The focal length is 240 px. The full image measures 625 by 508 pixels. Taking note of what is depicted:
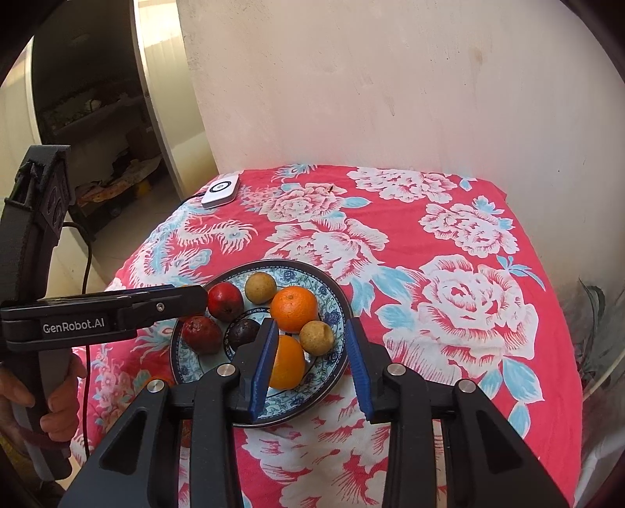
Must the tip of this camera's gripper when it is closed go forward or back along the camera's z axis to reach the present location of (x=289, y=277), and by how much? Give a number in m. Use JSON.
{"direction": "forward", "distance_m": 0.086}

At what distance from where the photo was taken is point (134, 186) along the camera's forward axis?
2.157 m

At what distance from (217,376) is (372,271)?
173 mm

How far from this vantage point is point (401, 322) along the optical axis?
0.562ft

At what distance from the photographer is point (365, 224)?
272 mm

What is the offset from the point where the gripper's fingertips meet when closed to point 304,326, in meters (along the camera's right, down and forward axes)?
(-0.007, 0.005, 0.025)

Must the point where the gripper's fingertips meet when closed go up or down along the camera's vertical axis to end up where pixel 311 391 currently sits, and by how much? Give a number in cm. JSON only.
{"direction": "down", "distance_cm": 4.4}

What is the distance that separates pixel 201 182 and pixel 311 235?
5.026 ft

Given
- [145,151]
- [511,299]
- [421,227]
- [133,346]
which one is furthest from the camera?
[145,151]

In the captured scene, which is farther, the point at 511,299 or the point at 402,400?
the point at 511,299

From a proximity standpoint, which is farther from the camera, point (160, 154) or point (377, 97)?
point (160, 154)

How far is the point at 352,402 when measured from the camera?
0.437ft

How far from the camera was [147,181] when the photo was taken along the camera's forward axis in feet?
7.366

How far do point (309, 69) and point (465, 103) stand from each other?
0.256m

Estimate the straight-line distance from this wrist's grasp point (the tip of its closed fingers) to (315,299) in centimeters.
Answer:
4.0

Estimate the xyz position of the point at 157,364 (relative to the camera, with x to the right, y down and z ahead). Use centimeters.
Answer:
(-14.0, 9.1, 16.7)

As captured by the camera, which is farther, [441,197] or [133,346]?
[441,197]

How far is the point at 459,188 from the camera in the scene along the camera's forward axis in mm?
317

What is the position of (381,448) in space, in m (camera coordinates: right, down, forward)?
(0.040, 0.110, 0.107)

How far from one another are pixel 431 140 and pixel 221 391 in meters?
0.421

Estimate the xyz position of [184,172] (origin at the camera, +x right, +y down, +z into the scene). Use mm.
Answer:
(-840, -587, 1333)

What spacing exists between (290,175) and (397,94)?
0.779ft

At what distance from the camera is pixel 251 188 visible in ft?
1.322

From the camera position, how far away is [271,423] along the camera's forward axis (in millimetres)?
118

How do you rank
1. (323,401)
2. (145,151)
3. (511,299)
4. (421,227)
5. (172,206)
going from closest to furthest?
1. (323,401)
2. (511,299)
3. (421,227)
4. (172,206)
5. (145,151)

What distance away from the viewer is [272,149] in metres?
0.421

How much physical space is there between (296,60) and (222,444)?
17.70 inches
